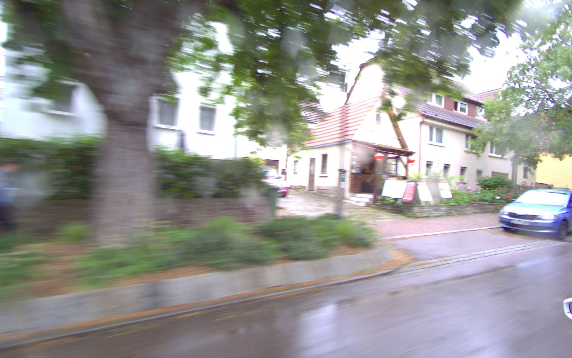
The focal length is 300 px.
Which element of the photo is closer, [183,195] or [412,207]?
[183,195]

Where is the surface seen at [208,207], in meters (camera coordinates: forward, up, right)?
(8.19, -0.75, -2.11)

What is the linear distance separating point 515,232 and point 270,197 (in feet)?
25.9

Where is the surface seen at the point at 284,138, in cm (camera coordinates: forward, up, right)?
(1028, 131, -6)

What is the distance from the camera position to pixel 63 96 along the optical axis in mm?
4727

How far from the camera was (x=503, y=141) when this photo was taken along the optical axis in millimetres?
17679

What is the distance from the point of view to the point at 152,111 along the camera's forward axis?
178 inches

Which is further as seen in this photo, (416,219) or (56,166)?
(416,219)

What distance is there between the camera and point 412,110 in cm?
709

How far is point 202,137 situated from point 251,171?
3.94 metres

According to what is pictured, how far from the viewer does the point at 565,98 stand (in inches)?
581

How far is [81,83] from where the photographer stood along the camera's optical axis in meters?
4.13

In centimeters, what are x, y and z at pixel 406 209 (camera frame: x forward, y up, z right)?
(1274, -124, 511)

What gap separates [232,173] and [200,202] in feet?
3.87

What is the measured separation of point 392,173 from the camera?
15.3 meters

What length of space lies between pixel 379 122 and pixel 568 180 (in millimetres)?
31006

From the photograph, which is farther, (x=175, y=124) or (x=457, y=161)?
(x=457, y=161)

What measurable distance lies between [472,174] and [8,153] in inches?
993

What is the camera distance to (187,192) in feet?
26.2

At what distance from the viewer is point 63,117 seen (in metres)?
9.97

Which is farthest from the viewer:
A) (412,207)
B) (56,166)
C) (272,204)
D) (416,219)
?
(412,207)

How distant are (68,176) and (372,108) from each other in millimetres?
7131

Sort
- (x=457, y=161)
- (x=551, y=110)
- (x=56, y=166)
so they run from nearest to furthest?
(x=56, y=166)
(x=551, y=110)
(x=457, y=161)
